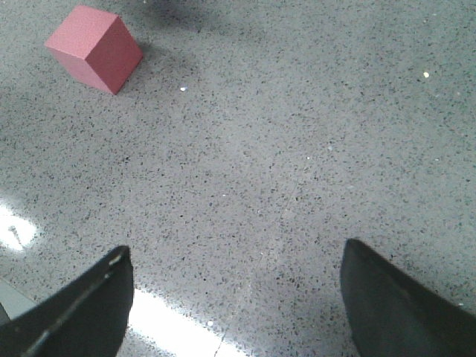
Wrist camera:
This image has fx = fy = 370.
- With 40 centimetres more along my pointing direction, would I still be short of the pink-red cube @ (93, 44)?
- No.
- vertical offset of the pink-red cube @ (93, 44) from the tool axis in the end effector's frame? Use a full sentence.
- For the arm to point straight at the pink-red cube @ (93, 44), its up/down shift in gripper coordinates is 5.9 centimetres up.
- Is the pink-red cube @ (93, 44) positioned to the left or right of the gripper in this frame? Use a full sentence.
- From the hand's current position, the pink-red cube @ (93, 44) is to the left.
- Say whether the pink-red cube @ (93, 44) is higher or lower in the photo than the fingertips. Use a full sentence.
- In the photo, the pink-red cube @ (93, 44) appears higher than the fingertips.
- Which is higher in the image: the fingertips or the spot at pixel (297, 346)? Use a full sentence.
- In the image, the fingertips appear higher than the spot at pixel (297, 346).
